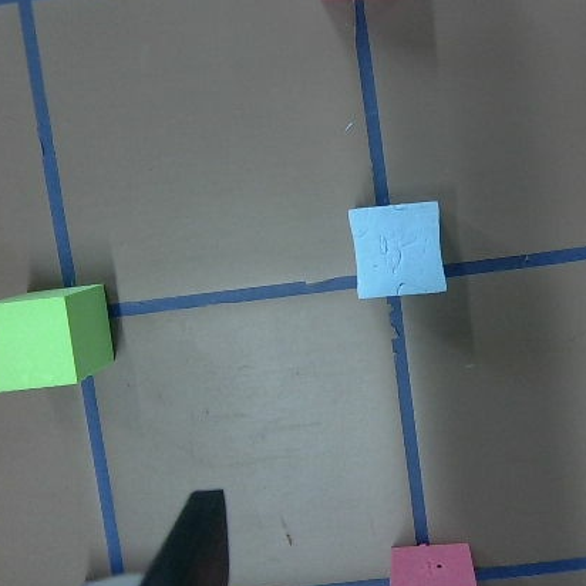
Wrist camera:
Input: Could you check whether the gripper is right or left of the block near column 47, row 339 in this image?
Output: right
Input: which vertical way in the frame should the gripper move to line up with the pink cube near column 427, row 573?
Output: down
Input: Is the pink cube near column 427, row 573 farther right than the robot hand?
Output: yes
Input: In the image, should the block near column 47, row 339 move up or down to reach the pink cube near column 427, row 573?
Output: down
